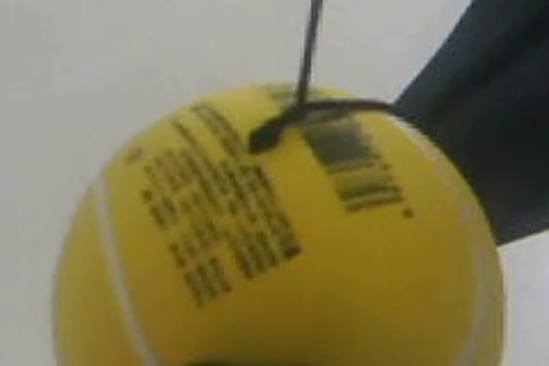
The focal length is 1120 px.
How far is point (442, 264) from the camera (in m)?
0.14
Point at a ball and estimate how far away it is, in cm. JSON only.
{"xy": [275, 293], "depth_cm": 13.2}
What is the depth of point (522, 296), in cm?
39.6
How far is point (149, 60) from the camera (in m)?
0.51
